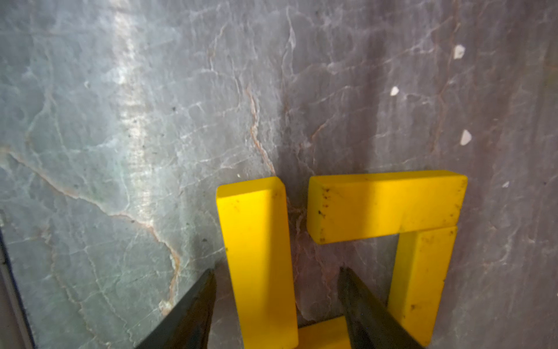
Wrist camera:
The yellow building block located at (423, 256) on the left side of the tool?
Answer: No.
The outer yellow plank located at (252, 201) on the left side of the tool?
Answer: Yes.
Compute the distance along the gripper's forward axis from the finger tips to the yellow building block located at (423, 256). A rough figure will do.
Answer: 0.02 m or so.
